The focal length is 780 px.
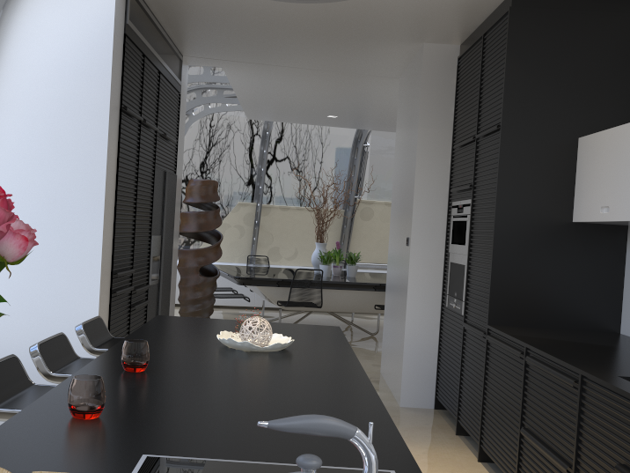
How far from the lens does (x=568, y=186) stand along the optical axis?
16.0ft

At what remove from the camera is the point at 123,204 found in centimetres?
516

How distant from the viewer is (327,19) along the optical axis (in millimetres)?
5709

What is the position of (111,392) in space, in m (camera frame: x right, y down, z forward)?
(-0.61, 0.47, 2.31)

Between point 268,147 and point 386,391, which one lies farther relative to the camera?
point 268,147

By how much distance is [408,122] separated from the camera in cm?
686

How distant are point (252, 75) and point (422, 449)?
4.38 m

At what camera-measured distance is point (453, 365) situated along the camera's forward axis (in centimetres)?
574

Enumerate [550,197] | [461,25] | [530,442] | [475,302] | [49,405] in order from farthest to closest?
[461,25], [475,302], [550,197], [530,442], [49,405]

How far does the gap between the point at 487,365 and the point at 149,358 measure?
274cm

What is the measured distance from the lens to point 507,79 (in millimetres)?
4860

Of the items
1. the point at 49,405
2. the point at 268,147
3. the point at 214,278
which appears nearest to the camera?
the point at 49,405

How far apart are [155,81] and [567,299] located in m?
3.41

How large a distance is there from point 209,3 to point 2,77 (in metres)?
1.54

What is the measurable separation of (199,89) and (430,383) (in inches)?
237

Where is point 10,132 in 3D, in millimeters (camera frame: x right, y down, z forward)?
(-1853, -634, 4676)

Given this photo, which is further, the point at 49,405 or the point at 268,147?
the point at 268,147

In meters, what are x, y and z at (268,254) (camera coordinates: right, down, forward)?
(-0.78, 0.30, 13.18)

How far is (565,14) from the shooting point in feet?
16.0

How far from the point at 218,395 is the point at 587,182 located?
3098mm

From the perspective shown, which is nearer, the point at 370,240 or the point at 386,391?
the point at 386,391

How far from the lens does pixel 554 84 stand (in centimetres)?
487

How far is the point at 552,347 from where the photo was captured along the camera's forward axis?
4.02 m
